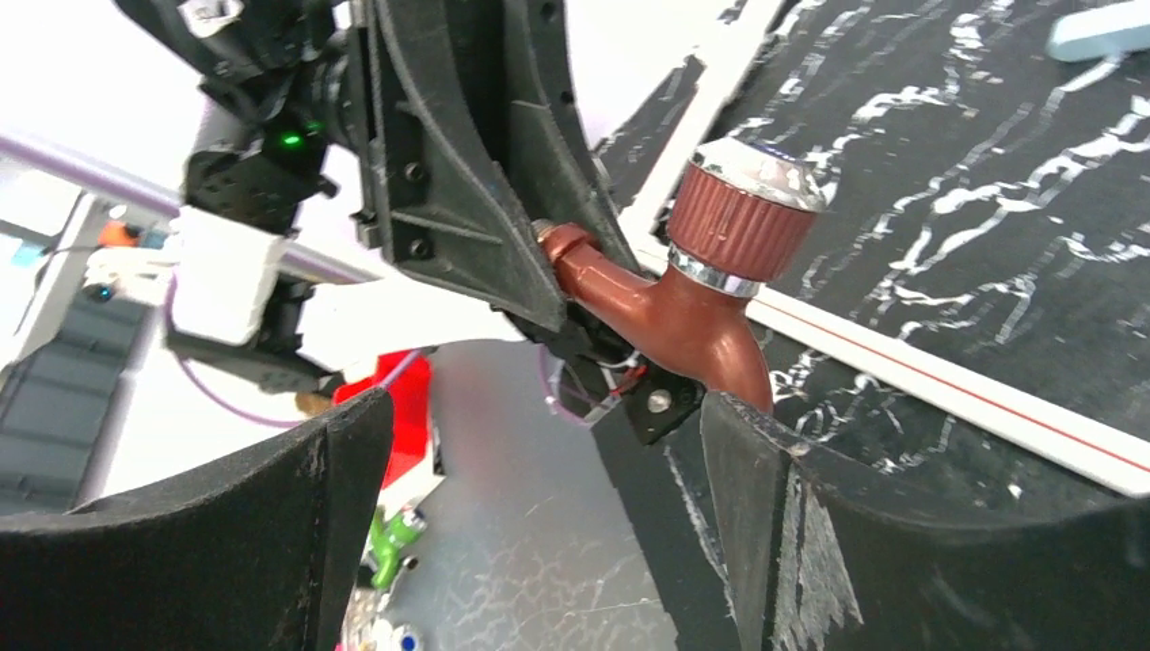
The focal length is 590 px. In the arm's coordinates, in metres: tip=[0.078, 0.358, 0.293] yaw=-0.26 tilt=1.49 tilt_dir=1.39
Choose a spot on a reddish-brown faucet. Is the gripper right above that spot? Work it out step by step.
Reddish-brown faucet: at (749, 204)
Where the gripper would land: (931, 558)
Offset right in the picture ≈ 0.057 m (measured in the arm's xy plane; from this camera angle, the point appears left of the landing spot)
Offset up in the picture ≈ 0.039 m
Picture right, in the arm's axes = (cos(yaw), sin(yaw)) = (cos(-0.26), sin(-0.26)) = (0.966, -0.257)
Picture up, in the arm's axes = (-sin(yaw), cos(yaw)) = (0.257, 0.966)
Move = offset right × picture right + offset up × picture up = 0.057 × (0.966, -0.257) + 0.039 × (0.257, 0.966) = (0.065, 0.023) m
New position = tip + move = (0.078, 0.358) + (0.065, 0.023) = (0.143, 0.381) m
Length of the move = √(0.065² + 0.023²) = 0.069 m
Lined up (within 0.02 m)? 0.069 ≥ 0.02, so no
